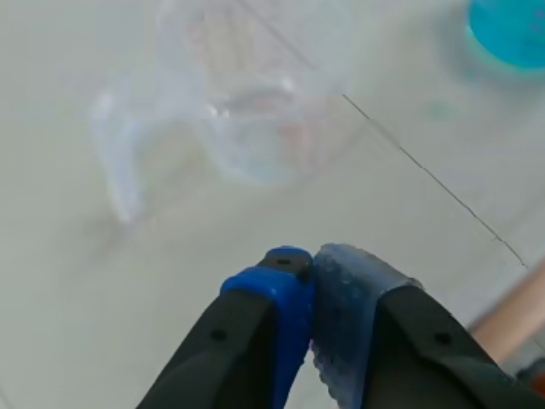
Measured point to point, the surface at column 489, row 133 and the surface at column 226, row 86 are 16 centimeters apart.
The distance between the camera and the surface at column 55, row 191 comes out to 35 centimeters.
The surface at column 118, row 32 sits 40 centimeters from the camera.
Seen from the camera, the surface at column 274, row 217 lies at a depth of 33 centimeters.
